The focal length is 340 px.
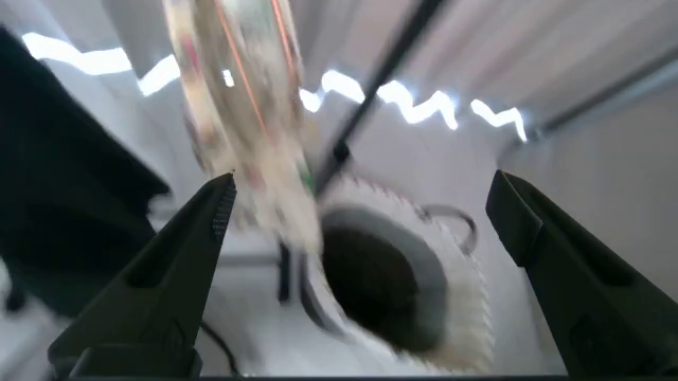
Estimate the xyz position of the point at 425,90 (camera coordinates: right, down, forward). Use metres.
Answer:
(0.364, -0.399, 1.368)

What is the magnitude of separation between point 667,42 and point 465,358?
115.1cm

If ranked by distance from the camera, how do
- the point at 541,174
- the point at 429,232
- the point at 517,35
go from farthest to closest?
the point at 541,174 → the point at 517,35 → the point at 429,232

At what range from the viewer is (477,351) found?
0.767 m

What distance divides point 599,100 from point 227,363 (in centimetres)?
153.3

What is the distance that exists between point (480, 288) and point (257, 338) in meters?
0.674

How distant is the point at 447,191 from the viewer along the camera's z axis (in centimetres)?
138.4

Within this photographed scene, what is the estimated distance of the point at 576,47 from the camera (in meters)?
1.095

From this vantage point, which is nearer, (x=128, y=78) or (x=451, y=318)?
(x=451, y=318)

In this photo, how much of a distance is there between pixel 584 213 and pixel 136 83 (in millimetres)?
1602

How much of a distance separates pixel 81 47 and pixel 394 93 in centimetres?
110.8

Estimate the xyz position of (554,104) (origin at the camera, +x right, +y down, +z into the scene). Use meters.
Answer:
(0.896, -0.348, 1.375)

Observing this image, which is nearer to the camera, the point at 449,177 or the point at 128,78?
the point at 128,78

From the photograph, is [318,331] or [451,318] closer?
[451,318]

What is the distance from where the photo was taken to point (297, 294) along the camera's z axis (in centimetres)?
110.8

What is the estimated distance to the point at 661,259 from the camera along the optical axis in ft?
3.095

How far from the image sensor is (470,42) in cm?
109.5

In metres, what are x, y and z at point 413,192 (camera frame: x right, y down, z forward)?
(0.310, 0.009, 1.346)

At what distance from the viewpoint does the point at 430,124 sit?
4.739 feet

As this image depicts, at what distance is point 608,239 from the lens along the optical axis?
3.516 feet

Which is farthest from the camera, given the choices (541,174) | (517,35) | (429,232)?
(541,174)

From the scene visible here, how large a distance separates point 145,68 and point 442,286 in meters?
1.177

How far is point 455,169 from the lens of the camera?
4.661 feet
